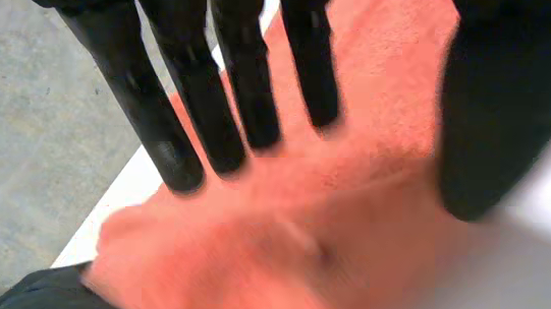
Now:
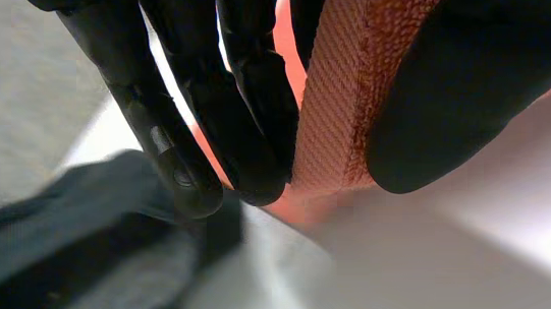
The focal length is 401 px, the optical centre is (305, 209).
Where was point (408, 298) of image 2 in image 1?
out of view
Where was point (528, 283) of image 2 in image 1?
out of view
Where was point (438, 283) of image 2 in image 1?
out of view
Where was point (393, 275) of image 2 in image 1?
out of view
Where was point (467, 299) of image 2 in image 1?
out of view
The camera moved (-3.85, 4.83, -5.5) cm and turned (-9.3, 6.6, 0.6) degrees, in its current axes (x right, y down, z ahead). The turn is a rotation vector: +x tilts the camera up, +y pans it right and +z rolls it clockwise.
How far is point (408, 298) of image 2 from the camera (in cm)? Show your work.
In image 1: out of view, so can't triangulate
Depth ≈ 20.4 cm
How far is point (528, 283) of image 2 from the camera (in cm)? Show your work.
In image 1: out of view, so can't triangulate
Depth ≈ 18.6 cm
